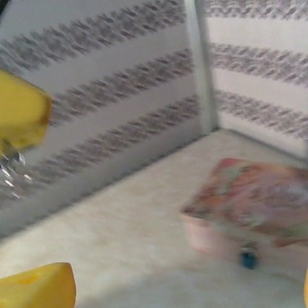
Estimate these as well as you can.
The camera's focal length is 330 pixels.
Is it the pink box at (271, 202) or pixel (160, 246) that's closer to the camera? pink box at (271, 202)
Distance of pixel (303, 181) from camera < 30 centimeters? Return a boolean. False
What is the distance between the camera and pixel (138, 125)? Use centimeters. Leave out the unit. 89.6
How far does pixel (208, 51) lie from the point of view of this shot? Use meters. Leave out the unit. 0.894
